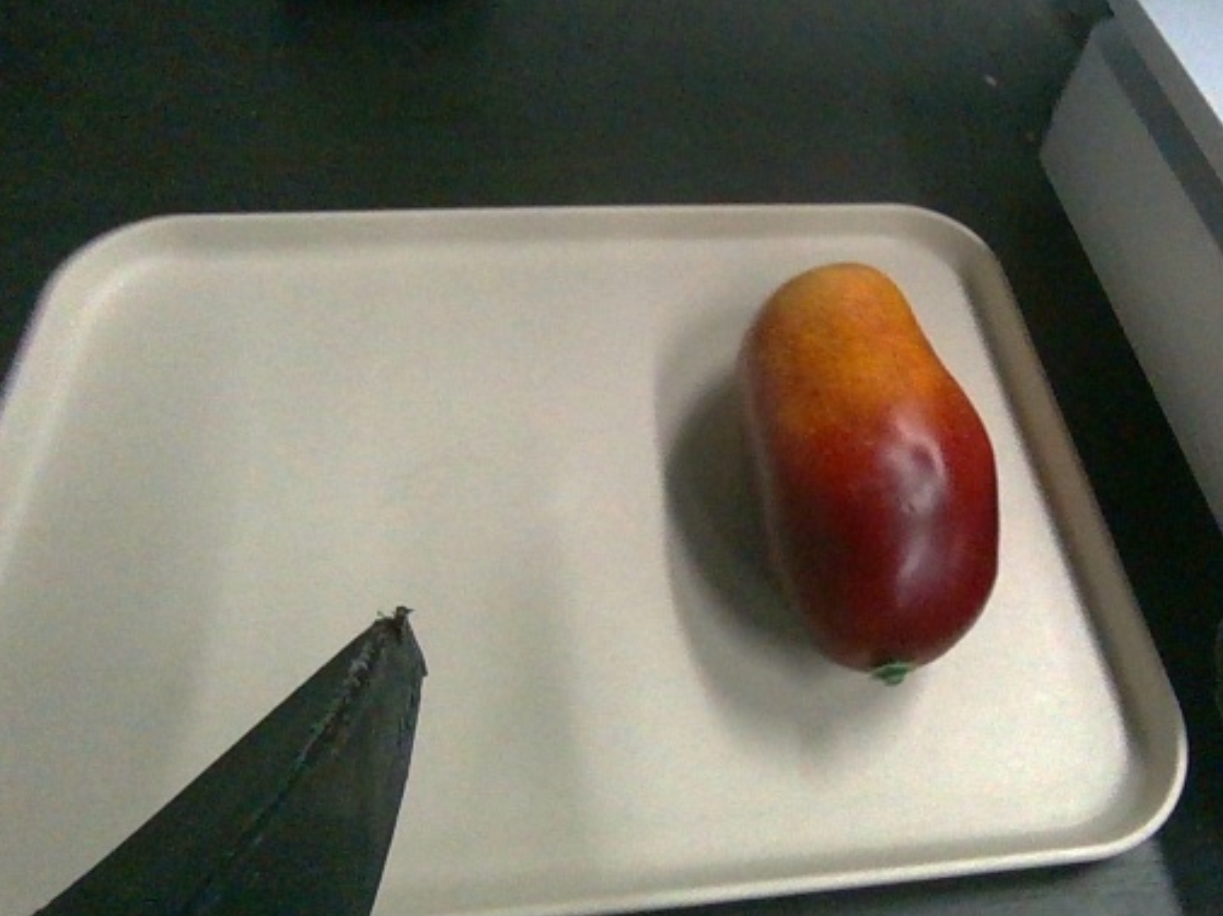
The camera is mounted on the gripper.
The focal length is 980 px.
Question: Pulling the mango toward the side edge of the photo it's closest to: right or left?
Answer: right

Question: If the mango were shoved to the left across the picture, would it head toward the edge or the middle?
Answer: the middle

